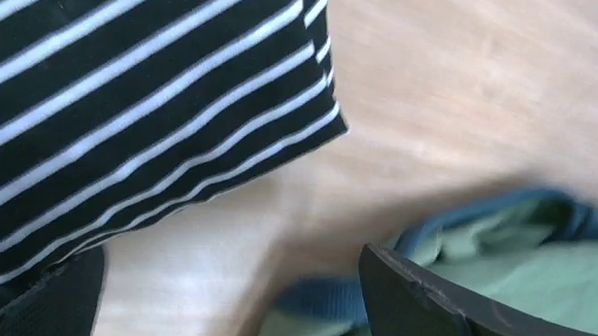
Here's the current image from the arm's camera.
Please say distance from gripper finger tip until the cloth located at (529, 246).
About 5.9 inches.

